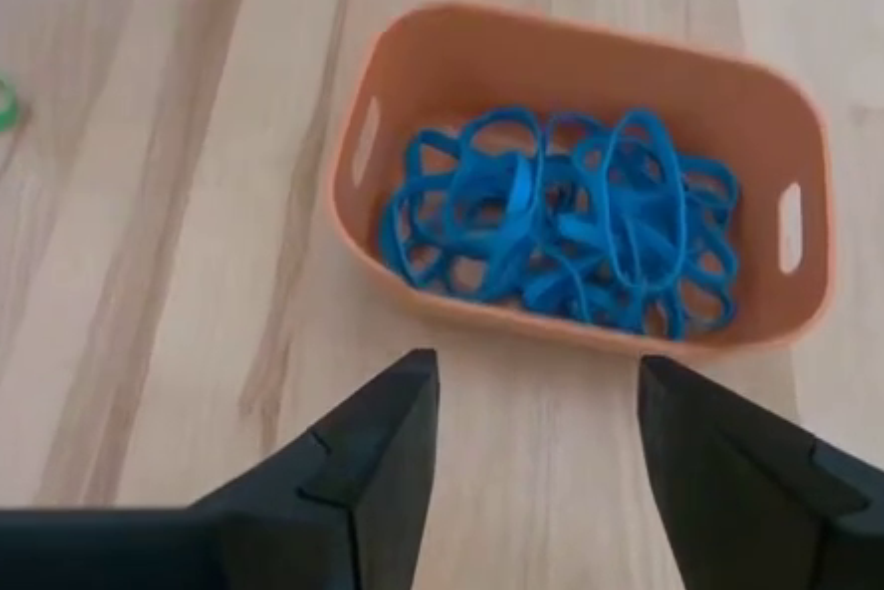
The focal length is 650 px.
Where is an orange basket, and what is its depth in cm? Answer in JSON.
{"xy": [466, 60], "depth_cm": 23.7}
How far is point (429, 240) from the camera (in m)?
0.232
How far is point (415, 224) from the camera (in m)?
0.237
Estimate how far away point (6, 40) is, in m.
0.268
